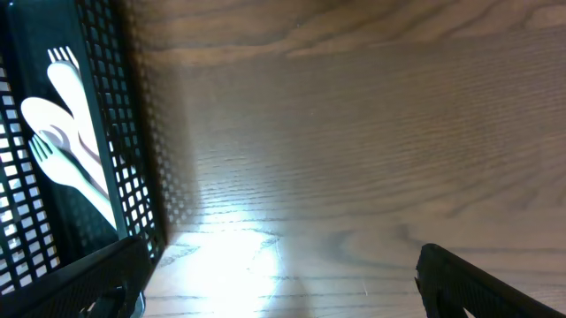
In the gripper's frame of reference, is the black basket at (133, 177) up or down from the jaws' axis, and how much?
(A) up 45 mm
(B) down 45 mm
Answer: B
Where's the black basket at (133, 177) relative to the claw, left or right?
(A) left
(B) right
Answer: A
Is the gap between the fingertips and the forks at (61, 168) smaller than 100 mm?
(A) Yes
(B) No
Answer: B
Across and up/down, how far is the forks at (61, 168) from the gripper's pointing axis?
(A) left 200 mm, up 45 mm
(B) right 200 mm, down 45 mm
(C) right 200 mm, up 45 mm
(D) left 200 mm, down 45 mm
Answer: D
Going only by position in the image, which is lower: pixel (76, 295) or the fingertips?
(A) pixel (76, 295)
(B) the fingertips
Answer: A
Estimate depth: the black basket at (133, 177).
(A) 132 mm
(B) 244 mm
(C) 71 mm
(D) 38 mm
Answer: B
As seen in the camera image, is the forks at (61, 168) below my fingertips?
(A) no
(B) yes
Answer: A
